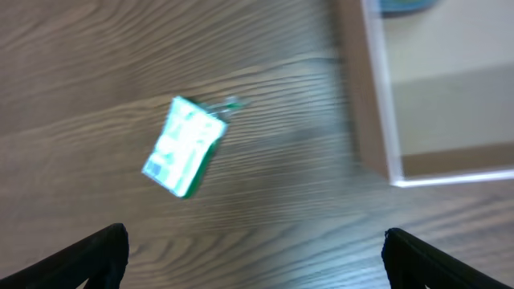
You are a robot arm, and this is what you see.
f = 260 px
Relative to my fingertips, how far to the side is the small green packet seen at (185, 146)? Measure in centimeters. -> left: 7.0 centimeters
Let me know the depth of the small green packet seen at (185, 146). Measure in centimeters. -> 25.1 centimeters
